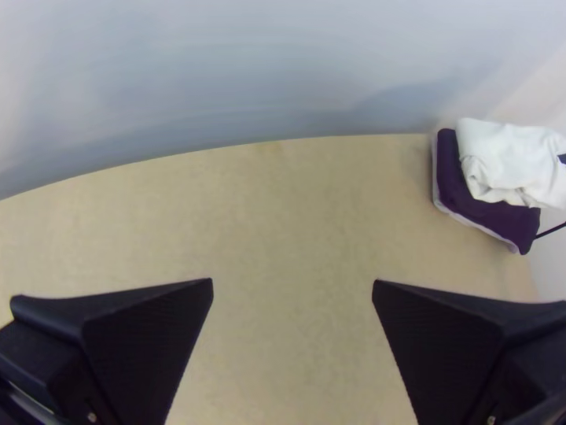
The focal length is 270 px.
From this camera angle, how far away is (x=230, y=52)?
13.94 inches

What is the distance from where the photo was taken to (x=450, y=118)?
72.7 cm

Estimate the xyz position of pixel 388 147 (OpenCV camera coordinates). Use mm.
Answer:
(197, -122, 471)

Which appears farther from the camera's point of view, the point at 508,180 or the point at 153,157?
the point at 153,157

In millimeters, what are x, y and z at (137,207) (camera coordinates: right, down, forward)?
(-186, -7, 311)

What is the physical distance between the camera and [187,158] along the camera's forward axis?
0.355 metres

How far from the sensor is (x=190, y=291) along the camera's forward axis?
0.285 feet

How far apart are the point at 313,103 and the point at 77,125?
459mm

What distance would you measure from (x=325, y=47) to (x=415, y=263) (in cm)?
38.4

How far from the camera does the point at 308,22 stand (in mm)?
335

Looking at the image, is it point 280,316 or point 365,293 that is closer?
point 280,316

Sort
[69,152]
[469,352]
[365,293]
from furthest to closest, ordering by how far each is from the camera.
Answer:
[69,152] → [365,293] → [469,352]

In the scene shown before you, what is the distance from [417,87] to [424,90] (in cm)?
3.0

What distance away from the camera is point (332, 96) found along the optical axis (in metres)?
0.520

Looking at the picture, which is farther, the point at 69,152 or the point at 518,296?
the point at 518,296

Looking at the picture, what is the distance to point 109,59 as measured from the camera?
0.279 meters

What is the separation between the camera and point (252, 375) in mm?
272

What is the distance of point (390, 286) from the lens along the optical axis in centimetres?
9.2

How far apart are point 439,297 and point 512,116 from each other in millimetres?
1279

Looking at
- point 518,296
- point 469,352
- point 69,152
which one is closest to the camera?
point 469,352

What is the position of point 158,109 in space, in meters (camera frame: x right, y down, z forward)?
(-0.215, -0.178, 0.407)

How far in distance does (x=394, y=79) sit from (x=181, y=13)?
0.446 metres

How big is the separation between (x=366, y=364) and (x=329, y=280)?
0.128 m
